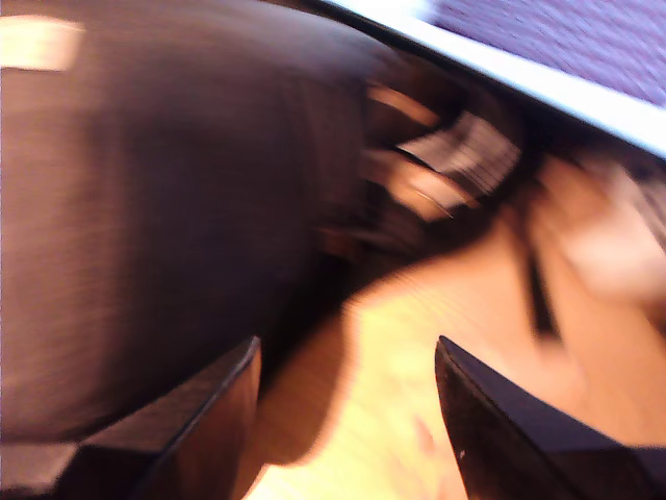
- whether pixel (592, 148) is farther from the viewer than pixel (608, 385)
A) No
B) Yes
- B
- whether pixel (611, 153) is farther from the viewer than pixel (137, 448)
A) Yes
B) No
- A
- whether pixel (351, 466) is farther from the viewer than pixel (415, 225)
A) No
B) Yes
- A
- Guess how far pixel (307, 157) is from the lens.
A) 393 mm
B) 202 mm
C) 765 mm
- A
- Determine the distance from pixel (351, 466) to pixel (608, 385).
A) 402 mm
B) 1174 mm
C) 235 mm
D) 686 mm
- C
